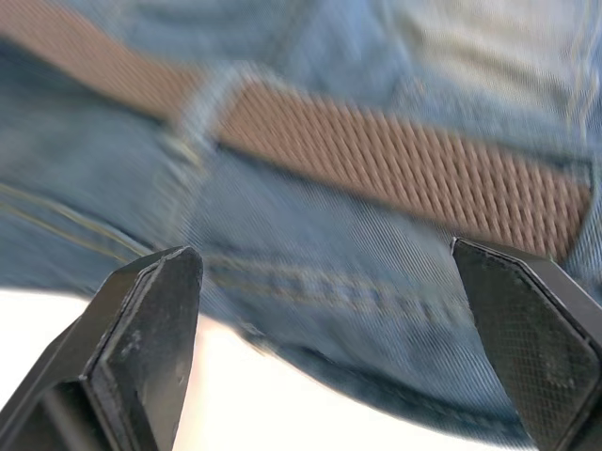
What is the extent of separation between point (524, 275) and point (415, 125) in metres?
0.061

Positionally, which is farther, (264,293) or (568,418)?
(264,293)

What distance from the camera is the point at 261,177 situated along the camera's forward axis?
126 millimetres

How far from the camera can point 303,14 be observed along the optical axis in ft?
0.512

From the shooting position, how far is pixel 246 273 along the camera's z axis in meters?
0.123

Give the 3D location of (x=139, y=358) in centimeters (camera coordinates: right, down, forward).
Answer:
(-2.8, 2.4, 6.5)

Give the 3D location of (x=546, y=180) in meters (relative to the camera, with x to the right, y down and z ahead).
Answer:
(0.072, -0.012, 0.106)

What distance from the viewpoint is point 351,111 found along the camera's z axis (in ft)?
0.406

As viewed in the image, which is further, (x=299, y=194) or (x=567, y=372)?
(x=299, y=194)

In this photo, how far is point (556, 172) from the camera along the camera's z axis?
0.106 meters

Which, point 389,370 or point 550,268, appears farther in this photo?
point 389,370

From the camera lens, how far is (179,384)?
0.081 m

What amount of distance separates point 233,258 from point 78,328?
0.064 metres

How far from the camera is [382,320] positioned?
114 millimetres

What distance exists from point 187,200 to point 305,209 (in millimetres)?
40

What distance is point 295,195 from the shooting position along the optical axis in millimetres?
125

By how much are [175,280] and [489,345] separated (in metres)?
0.075

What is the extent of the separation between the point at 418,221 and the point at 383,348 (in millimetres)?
41

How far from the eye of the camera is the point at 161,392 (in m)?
0.072

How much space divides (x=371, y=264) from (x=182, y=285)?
0.191 ft

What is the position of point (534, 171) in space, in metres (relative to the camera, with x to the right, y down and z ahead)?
(0.069, -0.015, 0.108)
